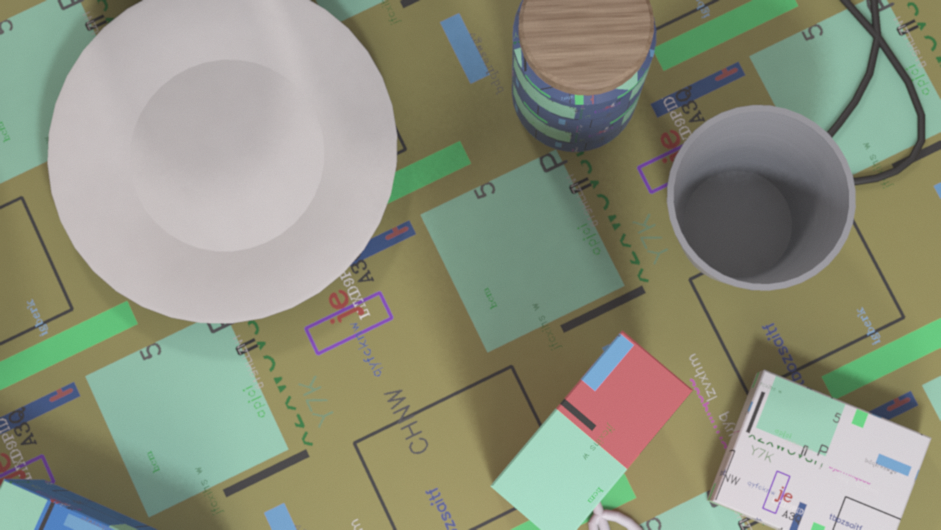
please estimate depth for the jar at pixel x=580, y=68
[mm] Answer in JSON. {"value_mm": 735}
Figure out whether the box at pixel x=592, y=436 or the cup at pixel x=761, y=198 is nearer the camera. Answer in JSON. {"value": "box"}
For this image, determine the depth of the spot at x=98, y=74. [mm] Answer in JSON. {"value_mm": 860}
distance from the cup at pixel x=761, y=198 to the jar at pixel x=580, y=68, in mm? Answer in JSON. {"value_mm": 167}
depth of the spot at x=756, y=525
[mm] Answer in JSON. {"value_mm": 836}
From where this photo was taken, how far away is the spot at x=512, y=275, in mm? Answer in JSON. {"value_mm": 856}
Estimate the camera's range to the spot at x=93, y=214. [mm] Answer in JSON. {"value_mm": 851}
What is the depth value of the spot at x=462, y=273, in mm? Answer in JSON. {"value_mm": 857}
